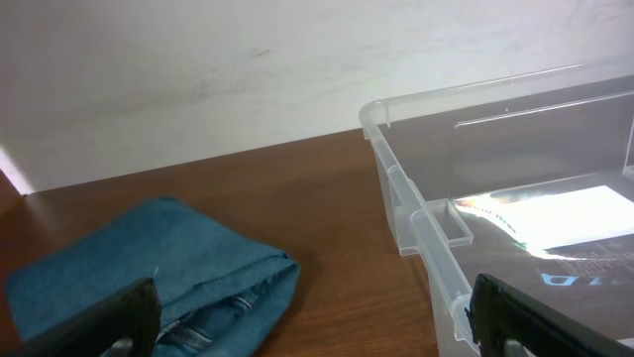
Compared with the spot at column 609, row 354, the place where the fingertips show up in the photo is higher.
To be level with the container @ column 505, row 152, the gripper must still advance 0.263 meters.
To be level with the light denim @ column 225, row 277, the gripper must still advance 0.133 meters.
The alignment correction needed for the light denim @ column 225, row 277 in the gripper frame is 0.076 meters left and 0.118 meters down.
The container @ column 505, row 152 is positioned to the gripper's right.
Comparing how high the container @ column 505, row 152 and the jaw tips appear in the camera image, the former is higher.
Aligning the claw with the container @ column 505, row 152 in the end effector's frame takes 0.209 meters right and 0.057 meters down.
